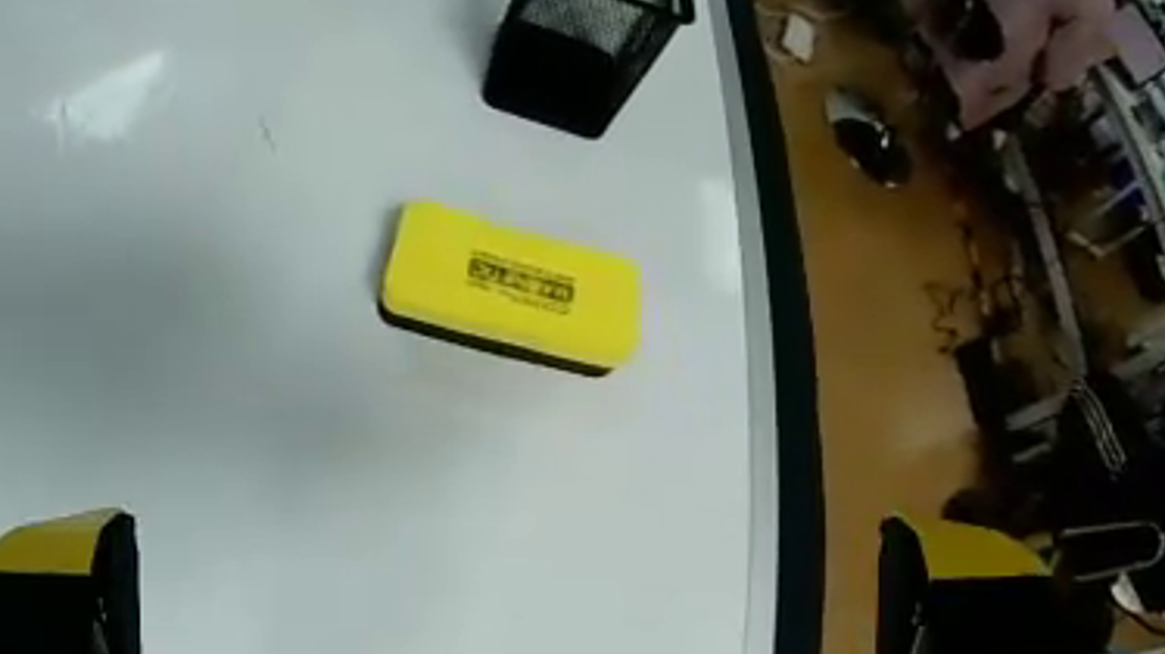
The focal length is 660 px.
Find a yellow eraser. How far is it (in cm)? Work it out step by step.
Pixel: (475, 281)
Edges: (391, 258), (635, 322)
Apparent span = √((635 - 391)² + (322 - 258)²) = 252 px
Physical span ≈ 10.7 cm
Depth = focal length × physical span / apparent span = 660 × 10.7 / 252 = 28.0 cm
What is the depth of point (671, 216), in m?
0.35
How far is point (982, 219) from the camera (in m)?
1.90
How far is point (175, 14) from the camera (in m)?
0.32
